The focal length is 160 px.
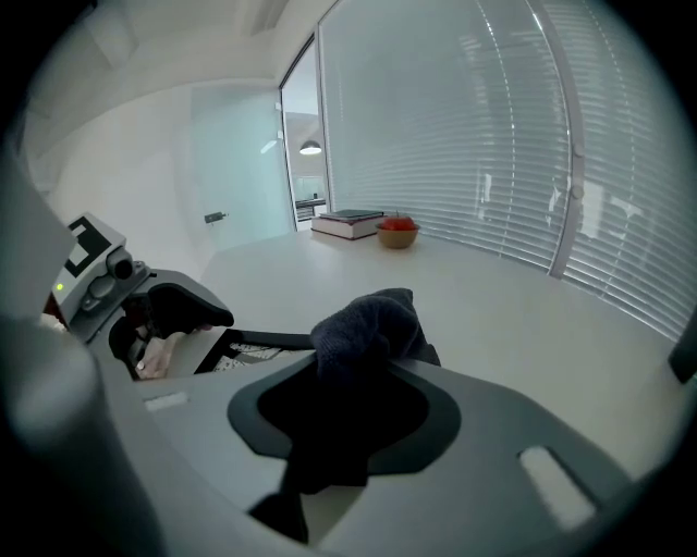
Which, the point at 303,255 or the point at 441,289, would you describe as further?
the point at 303,255

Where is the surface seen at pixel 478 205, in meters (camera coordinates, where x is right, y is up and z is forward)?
(0.372, 0.193, 0.379)

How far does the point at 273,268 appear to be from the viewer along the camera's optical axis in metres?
0.345

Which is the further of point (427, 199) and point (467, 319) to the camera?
point (427, 199)

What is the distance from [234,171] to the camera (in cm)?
129.3

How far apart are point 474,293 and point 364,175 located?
28.05 inches

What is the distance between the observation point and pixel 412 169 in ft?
1.689

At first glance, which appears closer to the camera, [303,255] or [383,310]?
[383,310]

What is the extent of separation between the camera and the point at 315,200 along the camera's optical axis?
2146 mm

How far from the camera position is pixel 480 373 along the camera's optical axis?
107 mm

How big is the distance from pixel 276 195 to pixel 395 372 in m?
1.974

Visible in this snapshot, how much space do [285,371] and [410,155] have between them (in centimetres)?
68.5

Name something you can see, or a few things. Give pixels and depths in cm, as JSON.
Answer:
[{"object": "bunched dark blue cloth", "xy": [365, 325], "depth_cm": 8.8}]

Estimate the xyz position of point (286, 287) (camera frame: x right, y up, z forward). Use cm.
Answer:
(-10.3, -2.6, 26.6)

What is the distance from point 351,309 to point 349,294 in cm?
14.5

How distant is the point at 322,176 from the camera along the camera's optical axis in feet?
3.187

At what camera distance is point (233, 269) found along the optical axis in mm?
363

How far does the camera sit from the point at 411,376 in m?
0.067
